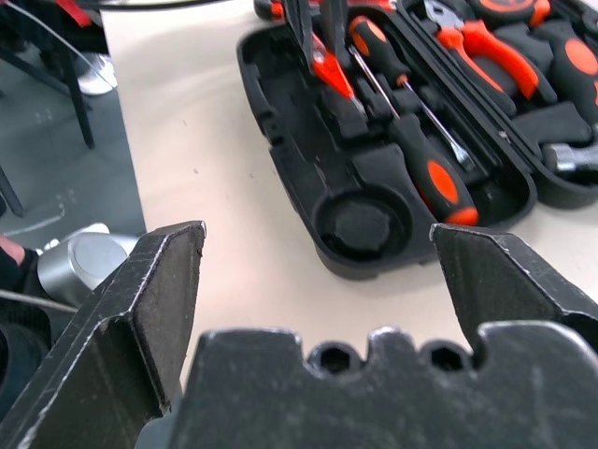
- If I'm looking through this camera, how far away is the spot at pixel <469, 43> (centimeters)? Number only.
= 29.9
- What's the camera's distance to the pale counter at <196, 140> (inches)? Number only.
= 11.6
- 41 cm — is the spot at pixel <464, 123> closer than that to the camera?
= Yes
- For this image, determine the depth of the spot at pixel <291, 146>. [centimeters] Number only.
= 24.9
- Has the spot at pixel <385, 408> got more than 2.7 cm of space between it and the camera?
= Yes
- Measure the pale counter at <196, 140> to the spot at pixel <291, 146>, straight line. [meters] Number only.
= 0.090
